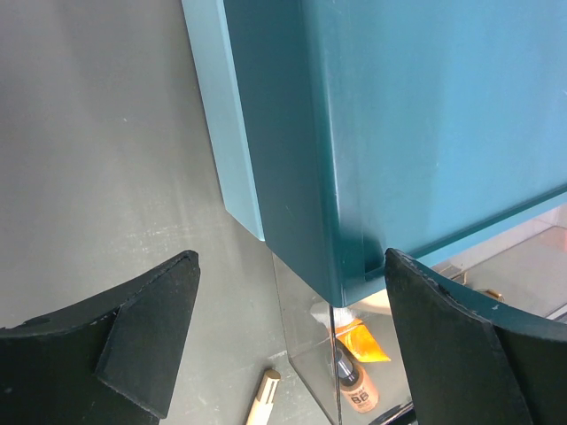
<question>Is the spot at pixel (440, 251) or the spot at pixel (132, 88) the nearer one?</question>
<answer>the spot at pixel (440, 251)</answer>
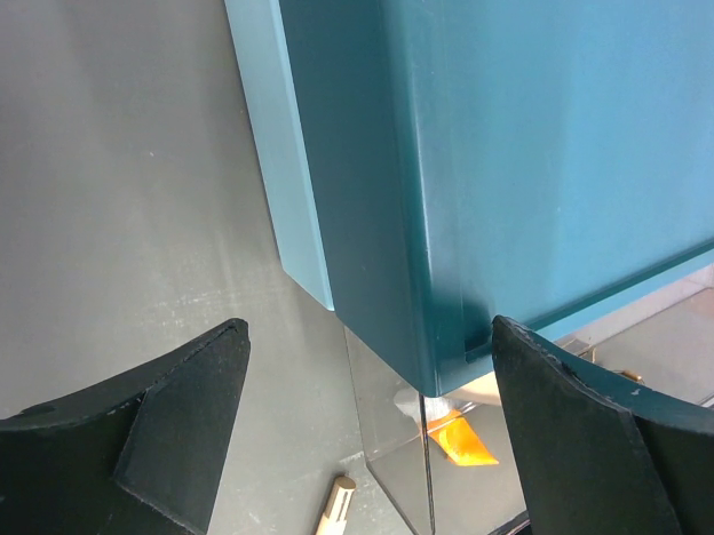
<question>Is the spot at pixel (141, 57) or the spot at pixel (418, 178) the nearer one?</question>
<answer>the spot at pixel (418, 178)</answer>
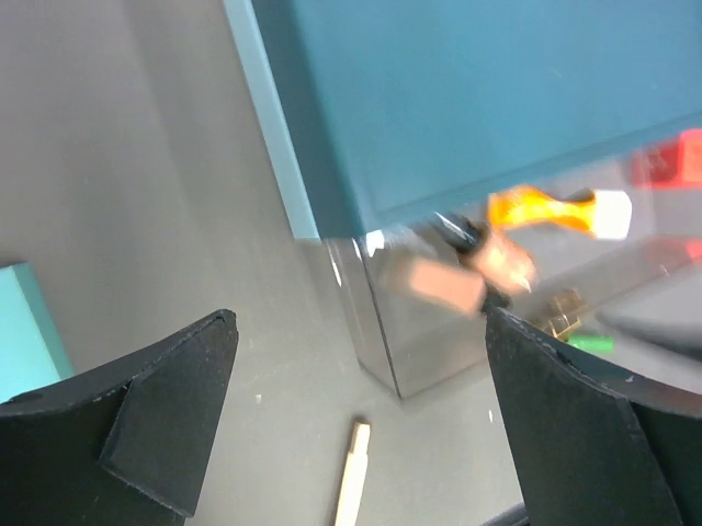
<question>Is the spot at pixel (451, 290) or the spot at pixel (630, 500) the nearer one?</question>
<answer>the spot at pixel (630, 500)</answer>
